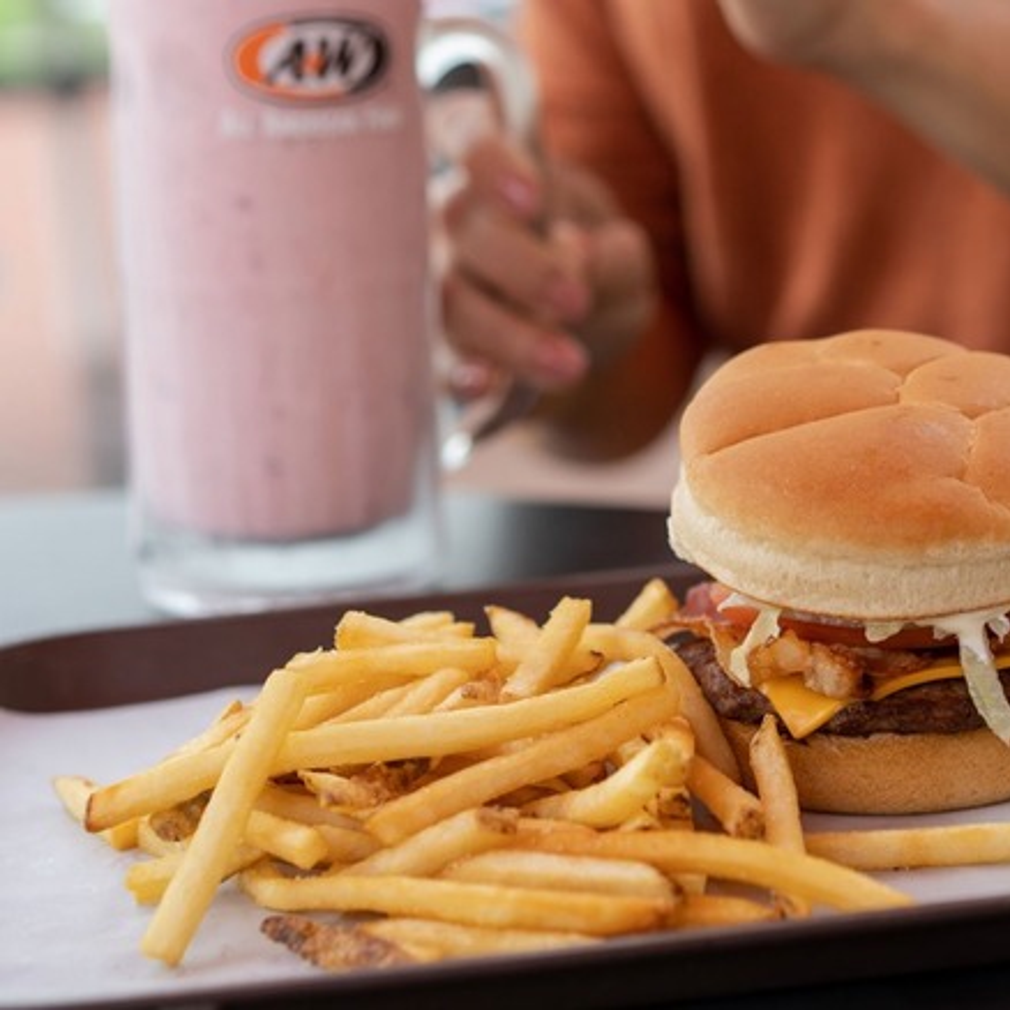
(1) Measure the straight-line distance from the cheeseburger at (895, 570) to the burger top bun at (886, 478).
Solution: The real-world distance between the cheeseburger at (895, 570) and the burger top bun at (886, 478) is approximately 2.3 centimetres.
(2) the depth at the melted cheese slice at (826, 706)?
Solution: The melted cheese slice at (826, 706) lies at roughly 83.5 centimetres from the camera.
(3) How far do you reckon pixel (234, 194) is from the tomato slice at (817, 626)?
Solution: Straight-line distance, pixel (234, 194) to the tomato slice at (817, 626): 26.1 centimetres.
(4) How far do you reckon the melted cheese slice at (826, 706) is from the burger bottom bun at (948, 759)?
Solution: The actual distance between the melted cheese slice at (826, 706) and the burger bottom bun at (948, 759) is close to 3.3 centimetres.
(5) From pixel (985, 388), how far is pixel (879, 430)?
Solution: Measured point to point, pixel (985, 388) and pixel (879, 430) are 4.5 centimetres apart.
